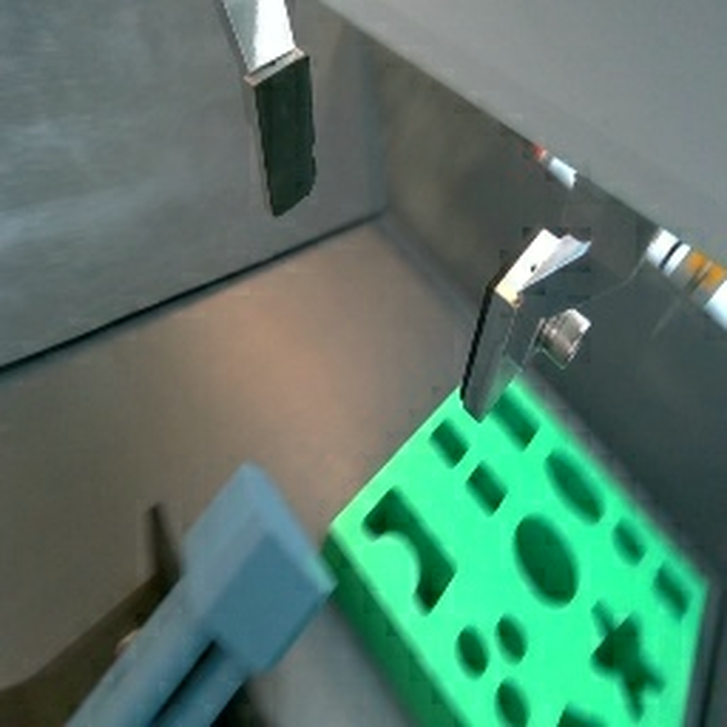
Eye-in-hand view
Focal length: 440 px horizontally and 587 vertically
Work out how far pixel 694,328 is from the camera's viewpoint.
=> 16.6 in
Tell me the depth offset from pixel 205,506 to pixel 418,356.
=> 6.0 in
Is pixel 651,560 or is pixel 35,680 the farther one from the camera?
=> pixel 651,560
What depth would a depth sensor at the camera report for pixel 78,668?
=> 9.7 in
